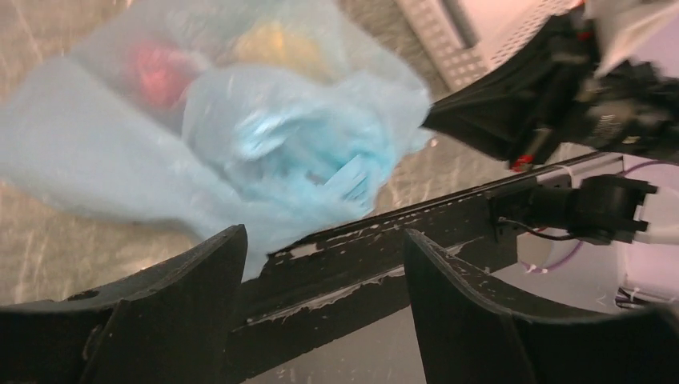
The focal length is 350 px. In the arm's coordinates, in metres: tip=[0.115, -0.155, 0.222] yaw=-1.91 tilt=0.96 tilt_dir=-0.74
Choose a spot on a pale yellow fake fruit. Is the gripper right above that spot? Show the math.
Pale yellow fake fruit: at (303, 59)
Spot straight below the gripper: (226, 204)
Offset right in the image ≈ 0.043 m
Offset up in the image ≈ 0.121 m
Image right, in the arm's axes = (cos(yaw), sin(yaw)) = (cos(-1.91), sin(-1.91)) = (-0.333, -0.943)
Image up, in the arm's axes = (-sin(yaw), cos(yaw)) = (0.943, -0.333)
Move = offset right × image right + offset up × image up = 0.043 × (-0.333, -0.943) + 0.121 × (0.943, -0.333) = (0.100, -0.081) m
Goal = tip + move = (0.115, -0.155) + (0.100, -0.081) = (0.215, -0.236) m
Distance to move = √(0.100² + (-0.081)²) = 0.129 m
Lined up (within 0.02 m)? 0.129 ≥ 0.02, so no
